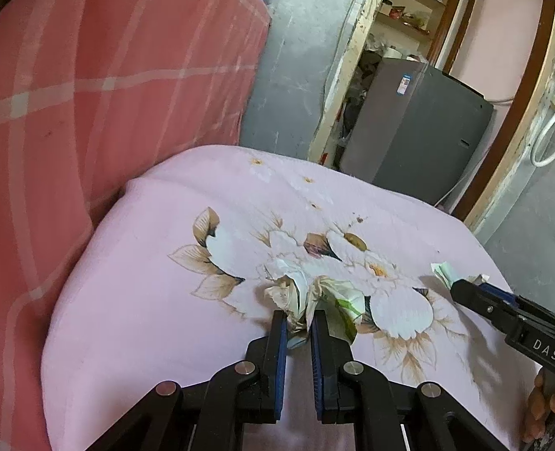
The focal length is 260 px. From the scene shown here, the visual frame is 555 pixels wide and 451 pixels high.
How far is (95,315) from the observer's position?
4.16 inches

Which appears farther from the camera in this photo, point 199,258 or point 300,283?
point 199,258

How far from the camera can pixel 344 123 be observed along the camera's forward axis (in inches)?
61.26

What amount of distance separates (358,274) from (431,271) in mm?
90

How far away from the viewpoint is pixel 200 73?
0.248m

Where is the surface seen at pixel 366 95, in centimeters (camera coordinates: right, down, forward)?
(51.2, -79.6, 132.6)

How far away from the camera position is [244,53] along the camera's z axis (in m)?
0.368

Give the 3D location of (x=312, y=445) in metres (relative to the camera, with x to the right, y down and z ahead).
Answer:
(0.014, 0.095, 0.080)

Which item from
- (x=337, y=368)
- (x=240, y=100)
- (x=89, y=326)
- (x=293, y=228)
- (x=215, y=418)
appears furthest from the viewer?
(x=240, y=100)

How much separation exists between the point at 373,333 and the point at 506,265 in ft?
3.351

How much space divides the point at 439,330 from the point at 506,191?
38.76 inches

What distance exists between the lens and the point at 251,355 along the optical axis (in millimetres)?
85

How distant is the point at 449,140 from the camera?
0.989m

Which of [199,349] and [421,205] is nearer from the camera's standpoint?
[199,349]

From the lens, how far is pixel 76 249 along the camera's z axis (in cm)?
13.8

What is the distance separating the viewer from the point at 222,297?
137 millimetres

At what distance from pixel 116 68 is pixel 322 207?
22.4 cm

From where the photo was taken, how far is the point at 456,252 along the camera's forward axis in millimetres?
254

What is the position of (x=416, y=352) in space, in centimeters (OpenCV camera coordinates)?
(8.7, 7.8, 12.8)

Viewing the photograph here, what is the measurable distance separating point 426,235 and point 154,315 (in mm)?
288

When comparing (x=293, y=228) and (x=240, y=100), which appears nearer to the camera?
(x=293, y=228)

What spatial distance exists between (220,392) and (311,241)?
0.152 meters

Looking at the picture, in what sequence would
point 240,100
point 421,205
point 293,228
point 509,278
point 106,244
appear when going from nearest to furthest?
point 106,244 → point 293,228 → point 421,205 → point 240,100 → point 509,278
